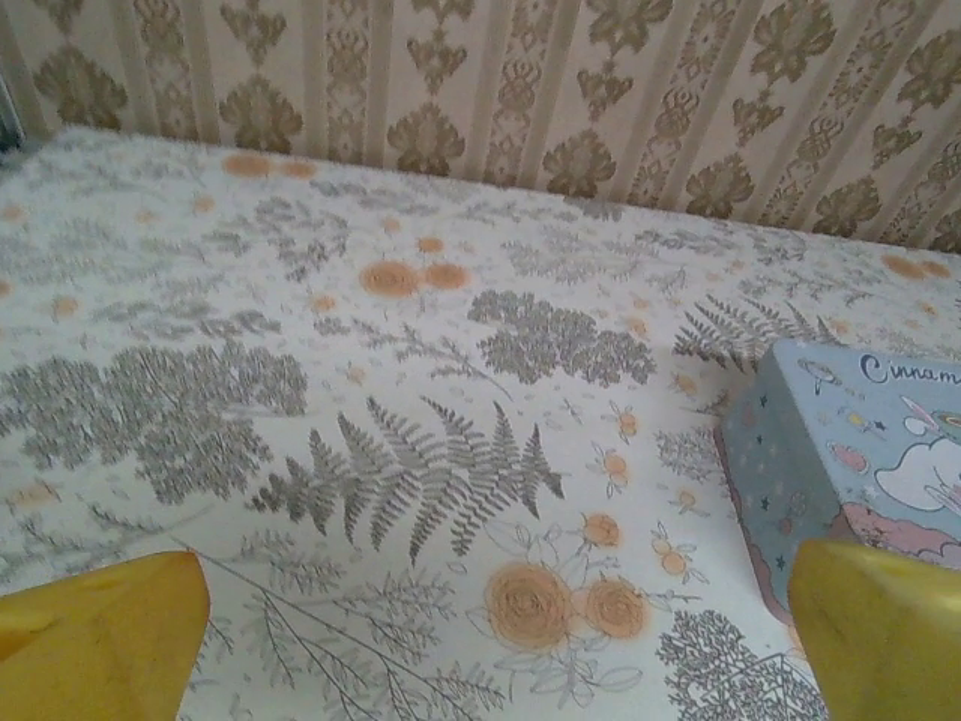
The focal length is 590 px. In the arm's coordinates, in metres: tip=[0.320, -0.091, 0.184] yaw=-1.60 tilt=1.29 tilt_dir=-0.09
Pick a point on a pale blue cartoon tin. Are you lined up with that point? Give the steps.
Pale blue cartoon tin: at (843, 436)
Where the gripper would land, going straight down: below the image
Gap right in the image ≈ 0.184 m
Gap up in the image ≈ 0.131 m
Image right, in the arm's axes = (cos(yaw), sin(yaw)) = (cos(-1.60), sin(-1.60)) = (-0.029, -1.000)
Image up, in the arm's axes = (-sin(yaw), cos(yaw)) = (1.000, -0.029)
Move = gap right × image right + gap up × image up = 0.184 × (-0.029, -1.000) + 0.131 × (1.000, -0.029) = (0.126, -0.188) m
Target = tip + move = (0.320, -0.091) + (0.126, -0.188) = (0.446, -0.279) m
Distance to move = √(0.126² + (-0.188)²) = 0.226 m
Lined up (within 0.02 m)? 0.226 ≥ 0.02, so no
